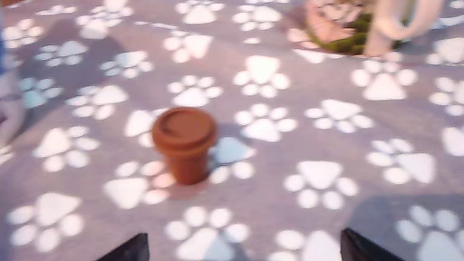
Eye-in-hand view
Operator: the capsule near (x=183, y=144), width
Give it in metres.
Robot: Roughly 0.025 metres
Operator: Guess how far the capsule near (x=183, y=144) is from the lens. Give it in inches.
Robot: Roughly 6.8 inches
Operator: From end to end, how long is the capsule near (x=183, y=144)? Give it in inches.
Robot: Roughly 1.4 inches
